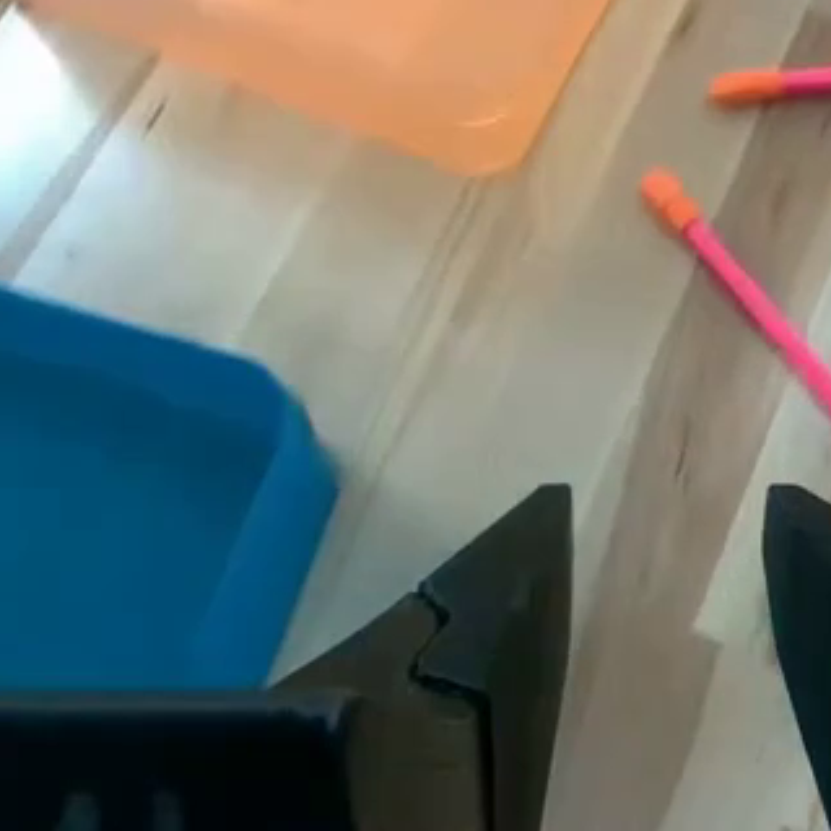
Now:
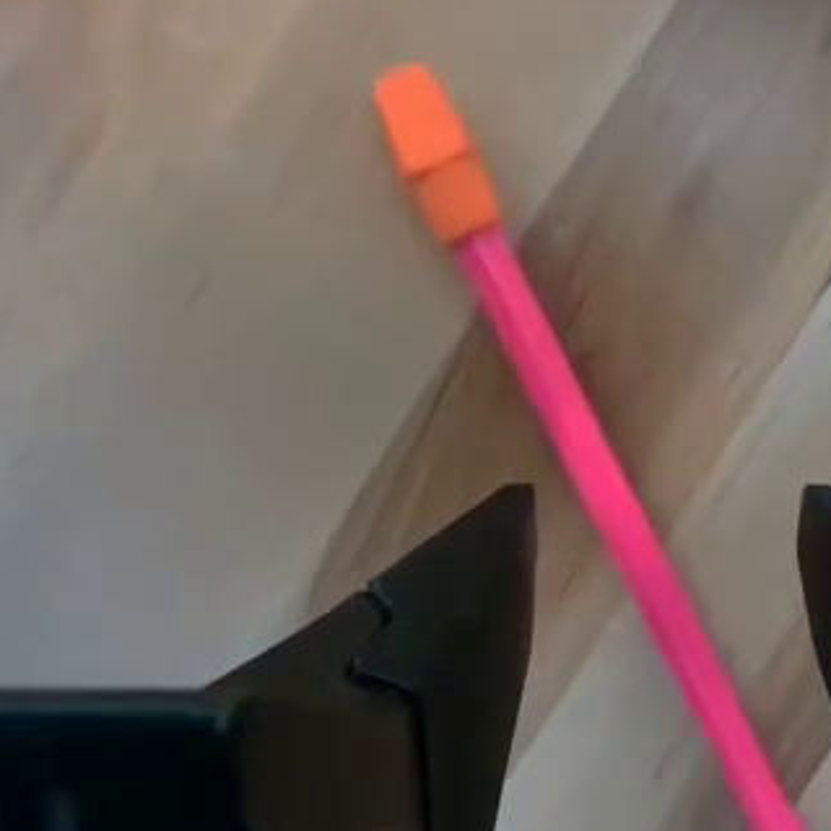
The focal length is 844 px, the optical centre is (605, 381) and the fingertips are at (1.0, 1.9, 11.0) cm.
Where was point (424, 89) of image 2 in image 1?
[660, 173]
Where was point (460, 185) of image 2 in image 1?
[682, 204]
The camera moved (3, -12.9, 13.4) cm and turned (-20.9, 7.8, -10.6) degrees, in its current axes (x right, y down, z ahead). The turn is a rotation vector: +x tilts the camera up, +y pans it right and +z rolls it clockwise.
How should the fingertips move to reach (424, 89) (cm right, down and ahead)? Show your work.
Same point in image 1: (660, 173)
Lens distortion: small
With the camera's turn undone = (660, 173) rotated by (20.9, -7.8, 10.6) degrees = (620, -196)
Shift in y = -196 - 89 = -285 px
Pixels from centre = -196 - 381 = -577 px
Depth = (focal length * move down - pixels from centre * move ahead) / shift = (844 * (-12.9) - (-577) * 13.4) / (-285) = (-10887.6 - (-7731.8)) / (-285) = -3155.8 / (-285) = 11.1 cm
Right of the camera = (x - centre x) * depth / focal length = (424 - 605) * 11.1 / 844 = -2.4 cm
Down from the camera = (y - centre y) * depth / focal length = (89 - 381) * 11.1 / 844 = -3.8 cm
From the fingertips = (right, down, depth) - fingertips = (-2.4, -3.8, 11.1) - (1.0, 1.9, 11.0) = (-3.4, -5.7, 0.1) cm
Between the fingers? no
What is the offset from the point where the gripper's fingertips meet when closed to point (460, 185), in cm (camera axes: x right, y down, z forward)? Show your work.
Same point in image 1: (682, 204)
Lens distortion: small
With the camera's turn undone = (682, 204) rotated by (20.9, -7.8, 10.6) degrees = (637, -148)
Shift in y = -148 - 185 = -333 px
Pixels from centre = -148 - 381 = -529 px
Depth = (focal length * move down - pixels from centre * move ahead) / shift = (844 * (-12.9) - (-529) * 13.4) / (-333) = (-10887.6 - (-7088.6)) / (-333) = -3799 / (-333) = 11.4 cm
Right of the camera = (x - centre x) * depth / focal length = (460 - 605) * 11.4 / 844 = -2.0 cm
Down from the camera = (y - centre y) * depth / focal length = (185 - 381) * 11.4 / 844 = -2.6 cm
From the fingertips = (right, down, depth) - fingertips = (-2.0, -2.6, 11.4) - (1.0, 1.9, 11.0) = (-3.0, -4.5, 0.4) cm
Between the fingers? no
